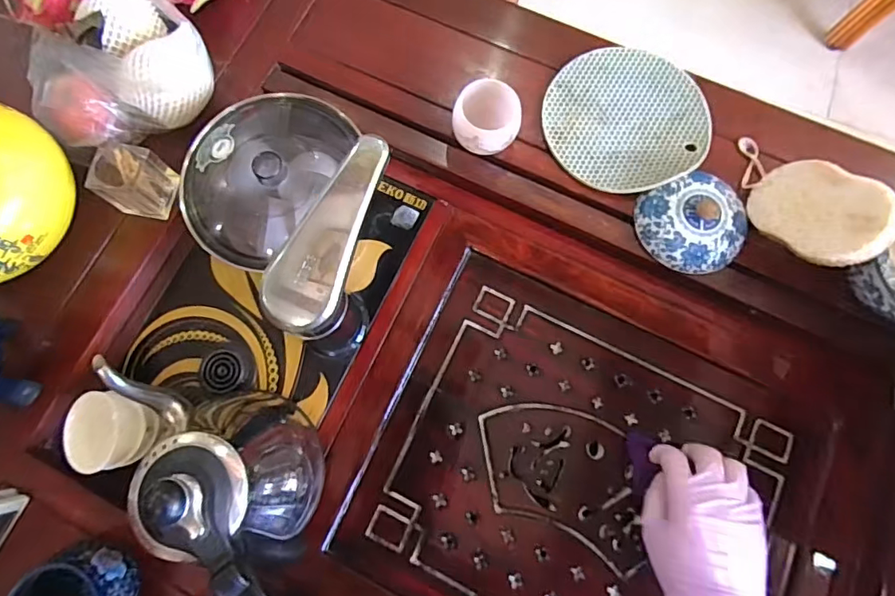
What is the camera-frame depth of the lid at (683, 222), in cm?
48.8
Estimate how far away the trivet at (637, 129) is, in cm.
53.1
